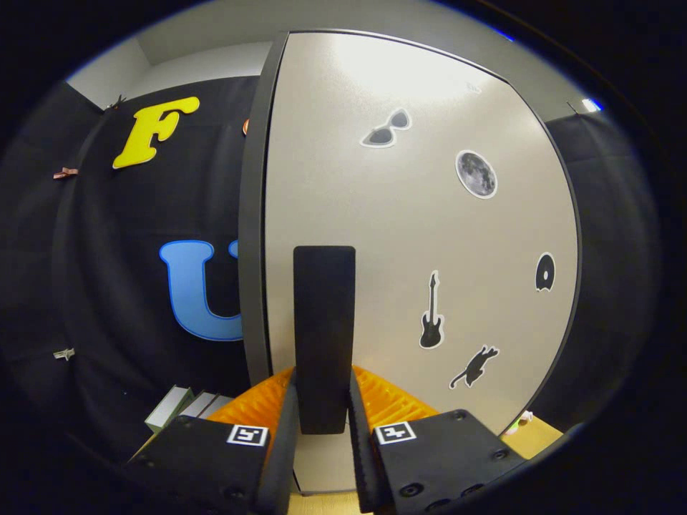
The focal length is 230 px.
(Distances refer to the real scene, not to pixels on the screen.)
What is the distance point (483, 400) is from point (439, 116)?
314mm

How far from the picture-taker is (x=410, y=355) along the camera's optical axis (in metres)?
0.154

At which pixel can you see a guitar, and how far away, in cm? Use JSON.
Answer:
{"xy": [432, 312], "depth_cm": 15.6}

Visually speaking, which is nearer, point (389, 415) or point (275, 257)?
point (389, 415)

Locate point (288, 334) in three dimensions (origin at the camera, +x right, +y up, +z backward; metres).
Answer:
(-0.035, -0.058, -0.142)

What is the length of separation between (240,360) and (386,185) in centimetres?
61.9

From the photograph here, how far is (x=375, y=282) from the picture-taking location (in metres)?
0.149

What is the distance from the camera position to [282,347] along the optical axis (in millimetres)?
142

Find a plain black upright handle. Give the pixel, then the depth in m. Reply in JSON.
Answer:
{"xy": [324, 336], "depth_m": 0.105}

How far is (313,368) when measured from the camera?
0.341ft

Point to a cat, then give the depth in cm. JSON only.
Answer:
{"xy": [474, 366], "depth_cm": 16.0}

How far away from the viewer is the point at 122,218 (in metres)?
0.459

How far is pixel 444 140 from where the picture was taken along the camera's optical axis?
0.508 feet

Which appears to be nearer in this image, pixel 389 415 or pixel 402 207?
pixel 389 415

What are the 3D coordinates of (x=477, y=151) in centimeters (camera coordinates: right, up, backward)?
(11.9, 10.6, -16.1)

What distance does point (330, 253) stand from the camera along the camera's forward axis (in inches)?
4.11

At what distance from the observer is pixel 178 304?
1.642 ft

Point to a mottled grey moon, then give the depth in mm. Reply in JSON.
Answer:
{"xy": [476, 174], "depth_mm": 159}

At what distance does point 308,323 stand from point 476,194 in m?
0.164

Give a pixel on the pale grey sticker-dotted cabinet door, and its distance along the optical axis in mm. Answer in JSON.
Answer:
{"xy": [416, 237], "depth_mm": 153}

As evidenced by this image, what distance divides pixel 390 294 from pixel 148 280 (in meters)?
0.656

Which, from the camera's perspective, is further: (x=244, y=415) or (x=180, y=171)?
(x=180, y=171)
